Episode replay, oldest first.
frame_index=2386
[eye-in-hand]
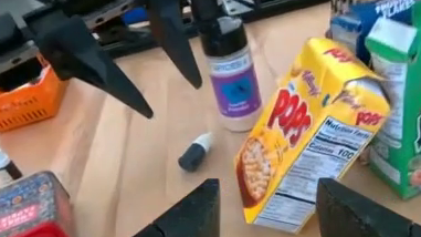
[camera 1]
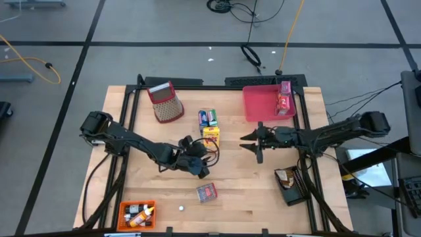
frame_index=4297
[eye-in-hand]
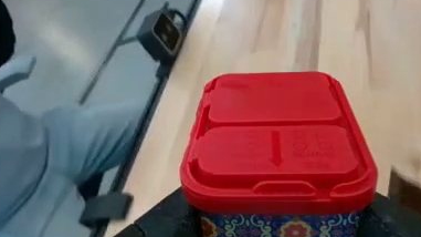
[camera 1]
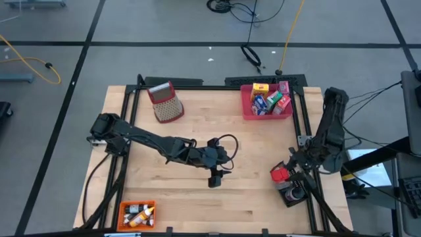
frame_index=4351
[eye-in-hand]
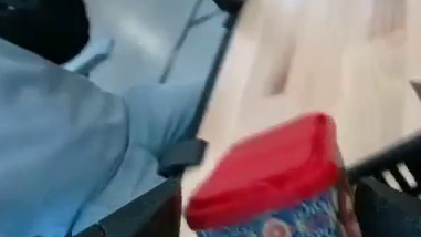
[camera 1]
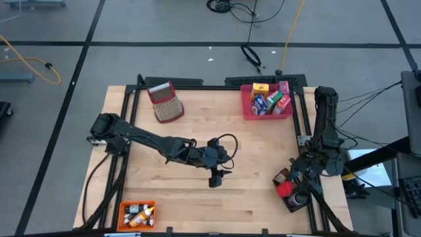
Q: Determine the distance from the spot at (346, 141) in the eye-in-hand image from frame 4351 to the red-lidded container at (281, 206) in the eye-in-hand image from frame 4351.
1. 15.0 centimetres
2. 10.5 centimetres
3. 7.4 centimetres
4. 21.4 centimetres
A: 1. 15.0 centimetres
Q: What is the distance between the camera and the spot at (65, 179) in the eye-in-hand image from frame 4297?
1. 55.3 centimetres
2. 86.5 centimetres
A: 2. 86.5 centimetres
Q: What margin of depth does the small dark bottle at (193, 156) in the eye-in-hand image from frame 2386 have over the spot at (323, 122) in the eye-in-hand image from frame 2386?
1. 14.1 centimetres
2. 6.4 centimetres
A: 1. 14.1 centimetres
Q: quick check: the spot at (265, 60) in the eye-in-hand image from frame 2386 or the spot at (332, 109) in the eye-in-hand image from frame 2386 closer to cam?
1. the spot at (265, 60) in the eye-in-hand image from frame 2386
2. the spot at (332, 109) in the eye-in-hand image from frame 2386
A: 2. the spot at (332, 109) in the eye-in-hand image from frame 2386
